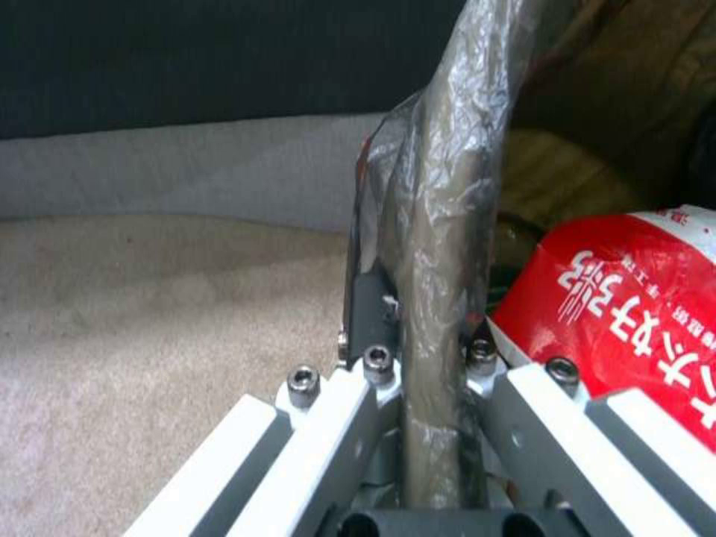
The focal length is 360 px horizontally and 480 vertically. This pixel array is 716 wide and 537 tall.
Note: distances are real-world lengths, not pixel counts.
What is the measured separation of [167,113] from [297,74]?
0.156 meters

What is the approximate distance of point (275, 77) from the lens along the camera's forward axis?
40.8 centimetres

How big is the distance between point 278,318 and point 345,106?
21.3 cm

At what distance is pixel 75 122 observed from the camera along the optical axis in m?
0.415

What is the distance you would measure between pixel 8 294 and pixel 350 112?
49.4 cm

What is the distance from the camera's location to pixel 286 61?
15.69 inches

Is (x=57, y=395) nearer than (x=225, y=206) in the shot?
Yes

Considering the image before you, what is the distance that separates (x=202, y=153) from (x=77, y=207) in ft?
0.785

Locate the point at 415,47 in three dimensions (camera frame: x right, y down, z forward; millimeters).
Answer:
(64, -186, 400)

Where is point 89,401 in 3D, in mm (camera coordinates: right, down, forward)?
(-296, 108, 394)

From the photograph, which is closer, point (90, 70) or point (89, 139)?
point (90, 70)

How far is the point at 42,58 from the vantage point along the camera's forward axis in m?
0.372

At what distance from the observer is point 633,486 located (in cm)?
6.2

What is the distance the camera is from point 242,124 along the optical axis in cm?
47.6

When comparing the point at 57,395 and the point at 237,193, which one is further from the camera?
the point at 237,193

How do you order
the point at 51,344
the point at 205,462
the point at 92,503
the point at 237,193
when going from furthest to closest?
the point at 237,193, the point at 51,344, the point at 92,503, the point at 205,462

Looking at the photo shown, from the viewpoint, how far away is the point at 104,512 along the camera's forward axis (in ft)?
1.092

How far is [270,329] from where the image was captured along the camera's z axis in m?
0.449

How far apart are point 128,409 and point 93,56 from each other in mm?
284

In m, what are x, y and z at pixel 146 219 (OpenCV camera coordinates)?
(-0.336, -0.062, 0.573)

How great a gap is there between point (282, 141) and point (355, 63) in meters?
0.134

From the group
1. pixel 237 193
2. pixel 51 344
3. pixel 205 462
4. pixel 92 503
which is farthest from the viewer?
pixel 237 193

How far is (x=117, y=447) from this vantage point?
1.200 ft
